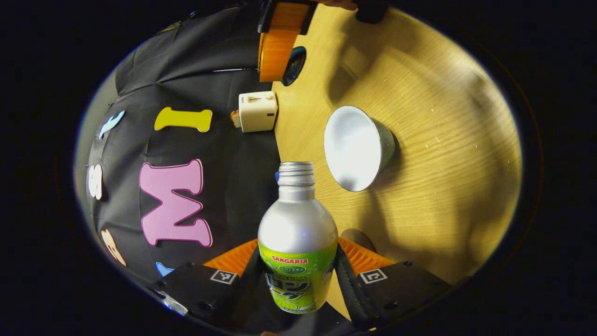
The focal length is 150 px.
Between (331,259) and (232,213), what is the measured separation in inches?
18.60

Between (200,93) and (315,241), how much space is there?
2.566 ft

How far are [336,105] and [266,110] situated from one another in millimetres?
410

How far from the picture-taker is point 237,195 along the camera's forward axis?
1.693ft

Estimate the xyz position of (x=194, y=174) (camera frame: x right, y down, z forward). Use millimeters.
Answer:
(-392, 16, 462)

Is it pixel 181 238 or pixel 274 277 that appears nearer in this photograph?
pixel 274 277

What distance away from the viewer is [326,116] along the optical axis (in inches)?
11.07

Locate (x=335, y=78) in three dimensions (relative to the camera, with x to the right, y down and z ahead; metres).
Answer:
(0.067, -0.189, 0.218)

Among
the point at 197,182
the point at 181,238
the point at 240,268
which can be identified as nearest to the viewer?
the point at 240,268

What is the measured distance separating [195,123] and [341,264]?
74.1 centimetres

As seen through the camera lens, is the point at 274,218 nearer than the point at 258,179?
Yes

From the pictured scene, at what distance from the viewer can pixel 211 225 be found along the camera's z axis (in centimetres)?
41.7

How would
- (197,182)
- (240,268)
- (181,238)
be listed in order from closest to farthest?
(240,268) < (181,238) < (197,182)

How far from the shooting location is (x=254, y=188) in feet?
1.825

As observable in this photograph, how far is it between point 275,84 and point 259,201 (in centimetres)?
59.6

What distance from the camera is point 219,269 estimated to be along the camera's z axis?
0.222 ft

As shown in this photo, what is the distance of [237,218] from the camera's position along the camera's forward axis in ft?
1.555

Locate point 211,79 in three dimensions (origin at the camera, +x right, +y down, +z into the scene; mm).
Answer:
(-422, -498, 502)

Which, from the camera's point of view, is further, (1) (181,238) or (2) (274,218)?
(1) (181,238)

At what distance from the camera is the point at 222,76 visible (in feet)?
1.705

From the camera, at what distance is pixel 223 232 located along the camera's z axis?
16.68 inches

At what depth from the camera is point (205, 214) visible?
42.6 cm

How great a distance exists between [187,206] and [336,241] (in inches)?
20.35
